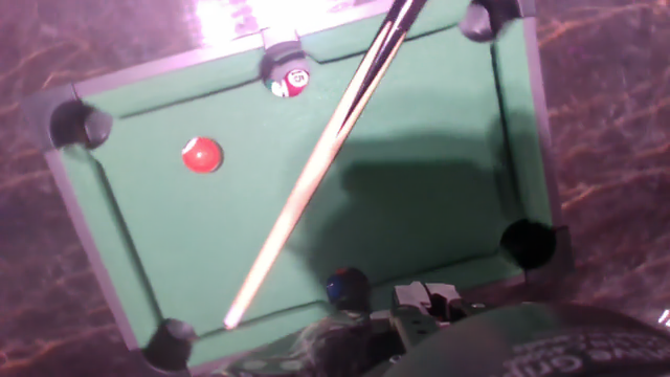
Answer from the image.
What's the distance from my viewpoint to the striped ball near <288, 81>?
roughly 14.3in

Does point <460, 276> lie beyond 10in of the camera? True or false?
true

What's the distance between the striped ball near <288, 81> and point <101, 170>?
roughly 6.0in

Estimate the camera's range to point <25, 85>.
roughly 15.1in

